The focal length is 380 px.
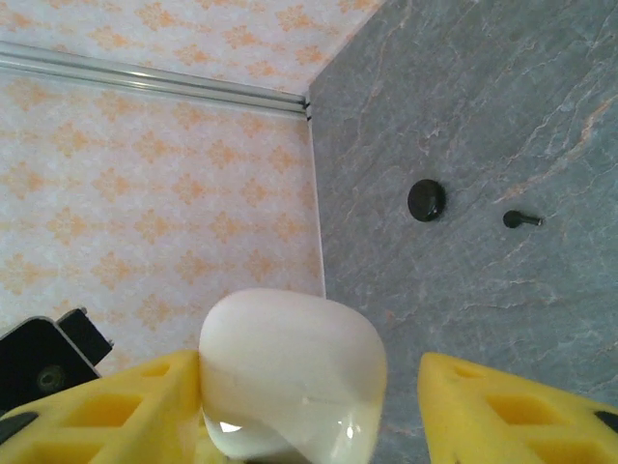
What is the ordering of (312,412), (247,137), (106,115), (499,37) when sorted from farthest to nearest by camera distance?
(247,137), (106,115), (499,37), (312,412)

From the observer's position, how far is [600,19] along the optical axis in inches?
11.43

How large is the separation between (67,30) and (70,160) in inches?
7.59

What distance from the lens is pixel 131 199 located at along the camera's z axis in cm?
63.6

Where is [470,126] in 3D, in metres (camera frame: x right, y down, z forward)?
(0.167, -0.109, 0.397)

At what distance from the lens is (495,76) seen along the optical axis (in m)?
0.370

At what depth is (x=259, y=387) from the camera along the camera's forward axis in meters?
0.086

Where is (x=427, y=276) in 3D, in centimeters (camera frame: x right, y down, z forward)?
(13.8, 5.8, 45.4)

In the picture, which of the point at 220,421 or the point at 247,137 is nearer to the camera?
the point at 220,421

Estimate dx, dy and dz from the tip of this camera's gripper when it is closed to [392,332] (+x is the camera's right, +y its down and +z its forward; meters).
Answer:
(0.108, 0.105, 0.419)

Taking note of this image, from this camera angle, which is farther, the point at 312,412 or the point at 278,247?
the point at 278,247

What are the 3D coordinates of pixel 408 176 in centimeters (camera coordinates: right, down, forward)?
(12.3, -6.7, 48.2)

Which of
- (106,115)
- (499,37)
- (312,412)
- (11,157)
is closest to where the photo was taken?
(312,412)

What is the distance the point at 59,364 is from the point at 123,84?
644mm

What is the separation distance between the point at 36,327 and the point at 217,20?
556mm

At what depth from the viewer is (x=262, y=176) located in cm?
75.5

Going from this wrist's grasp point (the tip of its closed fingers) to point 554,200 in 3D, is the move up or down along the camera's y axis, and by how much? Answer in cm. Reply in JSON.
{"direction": "up", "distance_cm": 5.9}

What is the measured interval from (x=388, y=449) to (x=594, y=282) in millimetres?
365

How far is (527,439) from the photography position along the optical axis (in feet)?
0.185

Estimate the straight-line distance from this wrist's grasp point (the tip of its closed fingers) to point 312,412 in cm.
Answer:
1.0

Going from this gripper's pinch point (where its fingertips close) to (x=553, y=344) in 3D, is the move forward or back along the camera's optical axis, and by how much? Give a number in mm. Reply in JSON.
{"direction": "forward", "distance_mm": 228}

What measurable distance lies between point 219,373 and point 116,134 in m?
0.667

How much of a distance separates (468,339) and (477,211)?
0.448 feet

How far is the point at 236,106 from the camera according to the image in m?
0.746

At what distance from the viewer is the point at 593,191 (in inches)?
11.57

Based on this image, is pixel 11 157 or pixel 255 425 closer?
pixel 255 425

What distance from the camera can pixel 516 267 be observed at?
35.2cm
